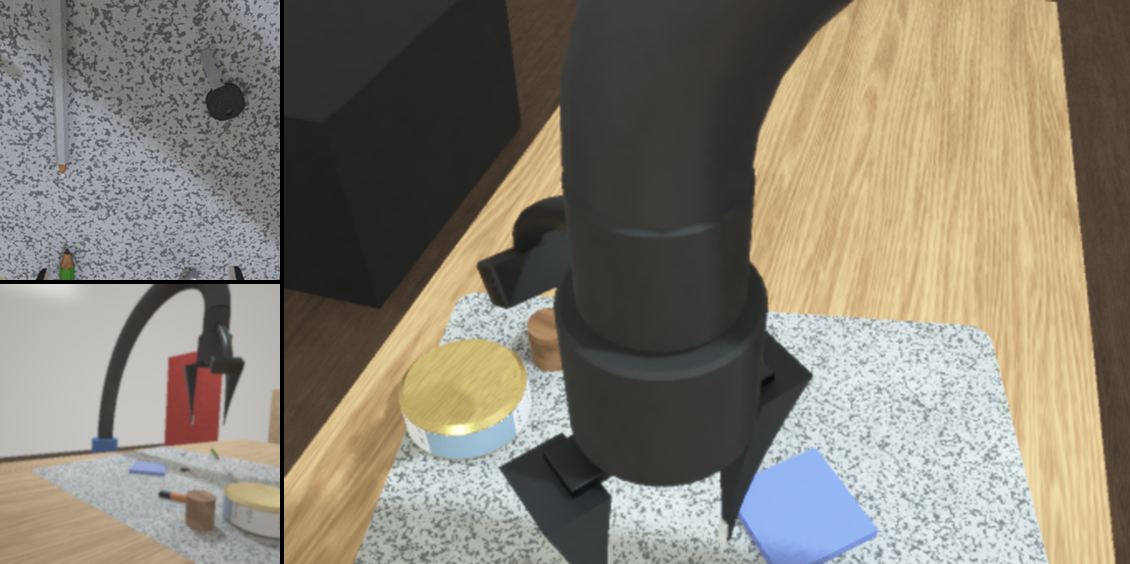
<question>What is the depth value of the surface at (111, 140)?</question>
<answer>228 millimetres.</answer>
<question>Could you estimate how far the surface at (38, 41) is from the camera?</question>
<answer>198 millimetres.</answer>
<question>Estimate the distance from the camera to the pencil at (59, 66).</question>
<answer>197 millimetres.</answer>
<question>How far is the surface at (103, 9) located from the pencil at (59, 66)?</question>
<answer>36 millimetres.</answer>
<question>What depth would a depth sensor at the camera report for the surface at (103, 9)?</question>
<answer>189 millimetres.</answer>
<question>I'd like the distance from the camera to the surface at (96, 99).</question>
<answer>215 millimetres.</answer>
